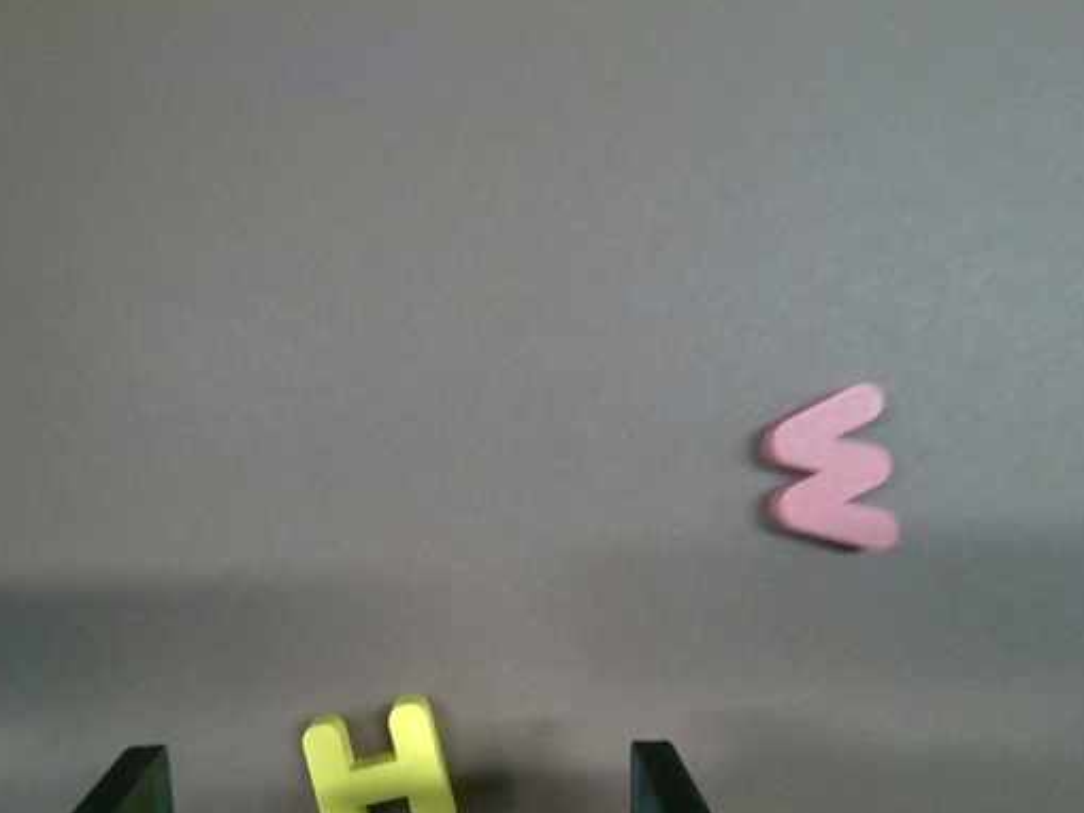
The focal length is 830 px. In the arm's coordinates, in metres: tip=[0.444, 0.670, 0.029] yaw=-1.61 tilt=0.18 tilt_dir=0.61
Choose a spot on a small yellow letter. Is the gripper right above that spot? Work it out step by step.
Small yellow letter: pixel (350, 784)
Going straight down, the gripper lands at: (418, 727)
Error right in the image: about -0.015 m
Error up in the image: about -0.014 m
Image right, in the arm's axes = (cos(yaw), sin(yaw)) = (cos(-1.61), sin(-1.61)) = (-0.039, -0.999)
Image up, in the arm's axes = (-sin(yaw), cos(yaw)) = (0.999, -0.039)
Move = error right * image right + error up * image up = -0.015 * (-0.039, -0.999) + (-0.014) * (0.999, -0.039) = (-0.013, 0.016) m
Goal = tip + move = (0.444, 0.670) + (-0.013, 0.016) = (0.431, 0.686) m
Distance to move = sqrt((-0.013)^2 + 0.016^2) = 0.021 m
Lined up (within 0.02 m)? 0.021 >= 0.02, so no
